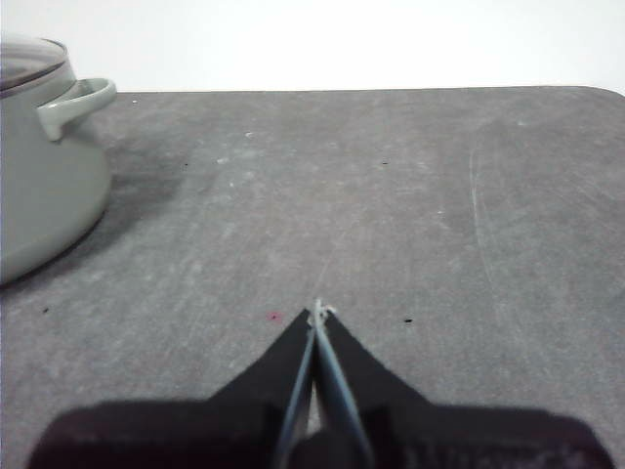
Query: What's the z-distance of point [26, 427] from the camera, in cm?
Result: It's about 23.5 centimeters away.
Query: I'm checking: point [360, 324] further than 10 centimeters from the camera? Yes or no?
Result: Yes
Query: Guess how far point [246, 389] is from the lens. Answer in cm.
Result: Depth: 8.3 centimeters.
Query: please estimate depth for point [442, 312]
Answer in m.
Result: The depth is 0.299 meters.
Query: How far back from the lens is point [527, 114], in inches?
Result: 24.0 inches.
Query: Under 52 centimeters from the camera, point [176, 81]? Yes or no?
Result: No
